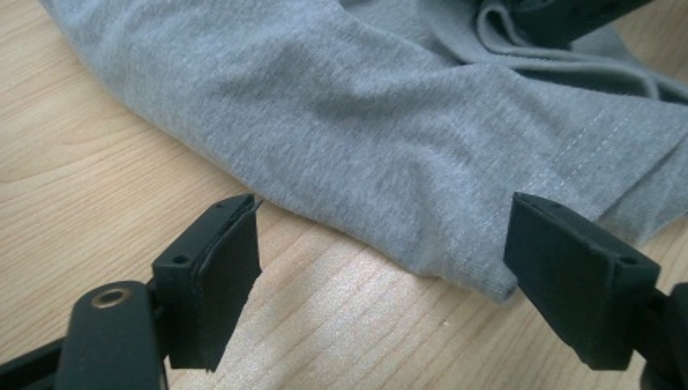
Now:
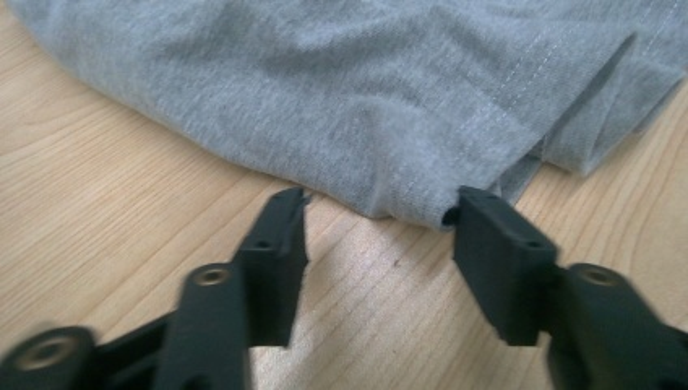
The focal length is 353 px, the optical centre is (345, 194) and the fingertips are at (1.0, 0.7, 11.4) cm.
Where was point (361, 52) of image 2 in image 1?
[414, 103]
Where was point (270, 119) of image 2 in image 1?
[318, 164]
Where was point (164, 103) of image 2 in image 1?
[213, 140]
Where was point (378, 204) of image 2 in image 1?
[428, 264]
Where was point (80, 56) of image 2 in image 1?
[129, 83]
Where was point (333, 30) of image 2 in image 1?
[388, 77]
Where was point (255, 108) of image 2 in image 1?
[304, 151]
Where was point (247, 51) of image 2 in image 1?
[300, 92]
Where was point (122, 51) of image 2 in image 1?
[176, 85]
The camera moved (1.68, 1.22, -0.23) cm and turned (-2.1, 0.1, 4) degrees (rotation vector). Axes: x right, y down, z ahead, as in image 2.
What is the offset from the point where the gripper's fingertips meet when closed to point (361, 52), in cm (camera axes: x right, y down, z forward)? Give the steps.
In image 1: (414, 103)
Lens distortion: small
Corrected for the turn = (414, 103) rotated by (2.1, -0.1, -4) degrees = (407, 84)
Parallax in x = 407 − 361 = 46 px
Pixels from centre = 407 − 345 = 62 px
Depth = (focal length × move right − pixels from centre × move ahead) / parallax = (353 × 1.68 − 62 × (-0.23)) / 46 = (593.04 − (-14.26)) / 46 = 607.3 / 46 = 13.2 cm
Right of the camera = (x − centre x) × depth / focal length = (361 − 345) × 13.2 / 353 = 0.6 cm
Down from the camera = (y − centre y) × depth / focal length = (52 − 194) × 13.2 / 353 = -5.3 cm
From the fingertips = (right, down, depth) − fingertips = (0.6, -5.3, 13.2) − (1.0, 0.7, 11.4) = (-0.4, -6.0, 1.8) cm
Would the fingertips close on that exact spot? no
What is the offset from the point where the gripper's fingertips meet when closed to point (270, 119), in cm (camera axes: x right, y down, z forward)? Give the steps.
In image 1: (318, 164)
Lens distortion: small
Corrected for the turn = (318, 164) rotated by (2.1, -0.1, -4) degrees = (315, 153)
Parallax in x = 315 − 270 = 45 px
Pixels from centre = 315 − 345 = -30 px
Depth = (focal length × move right − pixels from centre × move ahead) / parallax = (353 × 1.68 − (-30) × (-0.23)) / 45 = (593.04 − 6.9) / 45 = 586.14 / 45 = 13.0 cm
Right of the camera = (x − centre x) × depth / focal length = (270 − 345) × 13.0 / 353 = -2.8 cm
Down from the camera = (y − centre y) × depth / focal length = (119 − 194) × 13.0 / 353 = -2.8 cm
From the fingertips = (right, down, depth) − fingertips = (-2.8, -2.8, 13.0) − (1.0, 0.7, 11.4) = (-3.8, -3.5, 1.6) cm
Would the fingertips close on that exact spot? no
